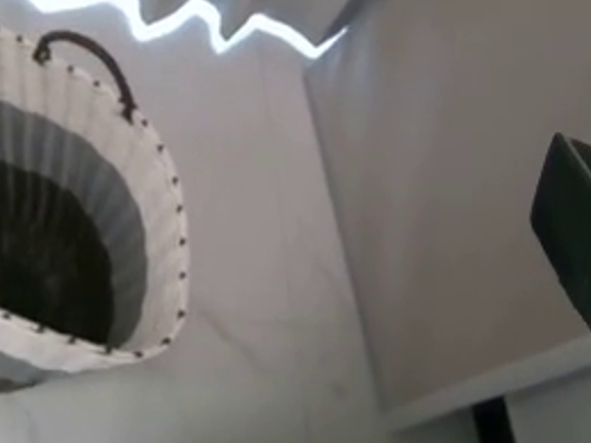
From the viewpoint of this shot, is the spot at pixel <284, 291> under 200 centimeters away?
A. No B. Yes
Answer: B.
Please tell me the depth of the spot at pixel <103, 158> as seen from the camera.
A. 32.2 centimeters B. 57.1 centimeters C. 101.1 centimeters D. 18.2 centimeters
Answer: C.
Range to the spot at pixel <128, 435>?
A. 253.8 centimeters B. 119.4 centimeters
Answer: B.
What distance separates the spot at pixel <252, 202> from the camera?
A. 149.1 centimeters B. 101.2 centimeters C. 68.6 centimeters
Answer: A.
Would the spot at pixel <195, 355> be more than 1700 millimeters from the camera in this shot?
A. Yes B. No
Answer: B.
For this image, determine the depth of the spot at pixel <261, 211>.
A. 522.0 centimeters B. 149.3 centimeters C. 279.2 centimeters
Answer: B.
